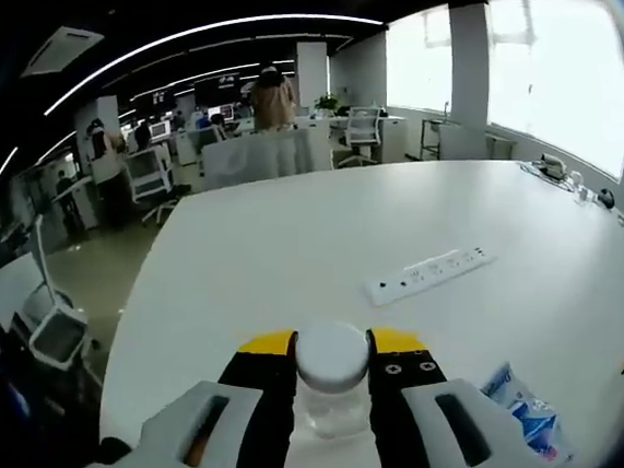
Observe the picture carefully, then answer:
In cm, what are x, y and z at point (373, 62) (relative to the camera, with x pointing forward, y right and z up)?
(371.1, 118.6, 355.4)

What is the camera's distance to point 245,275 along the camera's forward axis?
15.36 inches

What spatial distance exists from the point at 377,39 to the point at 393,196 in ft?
15.613

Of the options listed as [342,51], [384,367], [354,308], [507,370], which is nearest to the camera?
[384,367]

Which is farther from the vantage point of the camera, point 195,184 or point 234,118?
point 195,184

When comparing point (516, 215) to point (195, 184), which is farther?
point (195, 184)

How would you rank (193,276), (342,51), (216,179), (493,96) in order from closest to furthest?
(193,276)
(216,179)
(493,96)
(342,51)

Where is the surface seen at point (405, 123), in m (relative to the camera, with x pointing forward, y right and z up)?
(2.885, 1.340, 1.619)

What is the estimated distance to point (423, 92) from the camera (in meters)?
2.801

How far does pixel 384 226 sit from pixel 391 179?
1.013ft

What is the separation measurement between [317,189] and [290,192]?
8.2 cm

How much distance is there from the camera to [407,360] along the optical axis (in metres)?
0.076

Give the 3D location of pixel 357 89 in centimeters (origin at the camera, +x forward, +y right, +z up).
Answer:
(456.1, 100.6, 338.3)

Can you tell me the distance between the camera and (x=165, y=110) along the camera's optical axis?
8.019 ft

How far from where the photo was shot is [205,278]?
388 millimetres

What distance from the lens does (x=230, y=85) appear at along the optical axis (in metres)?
2.438

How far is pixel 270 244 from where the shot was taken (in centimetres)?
46.3

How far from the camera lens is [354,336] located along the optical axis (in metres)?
0.096

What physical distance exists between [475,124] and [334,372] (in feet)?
10.202

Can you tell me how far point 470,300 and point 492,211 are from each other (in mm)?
372

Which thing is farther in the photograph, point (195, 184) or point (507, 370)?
point (195, 184)

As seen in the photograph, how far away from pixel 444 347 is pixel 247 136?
884mm

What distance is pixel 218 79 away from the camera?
7.692 ft
